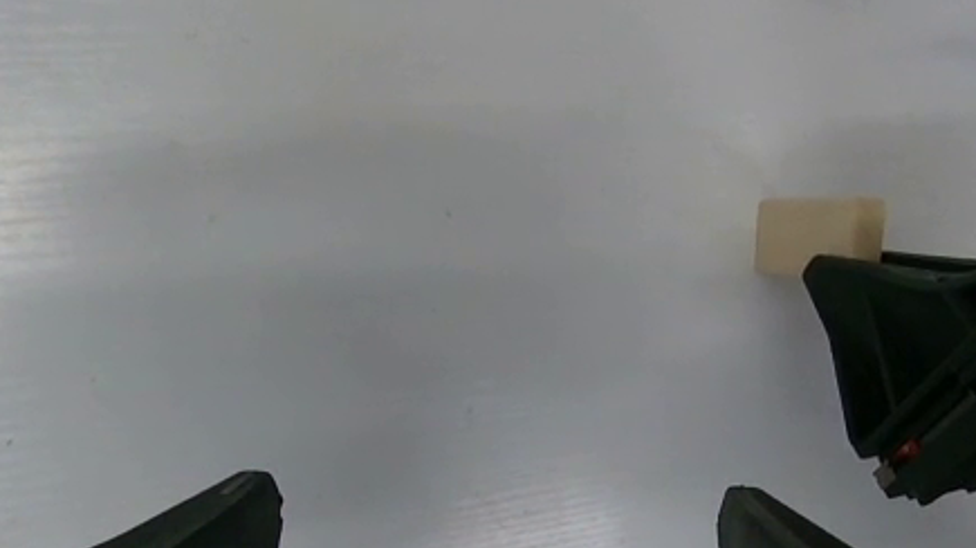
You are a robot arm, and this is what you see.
Q: The tan block located at (802, 232) never gets reached by a sideways scan starting at the image centre if the scan goes which way, left or right?
A: Left.
Q: If this image were split down the middle into two tiles, which tile would hold the tan block located at (802, 232), left or right?
A: Right.
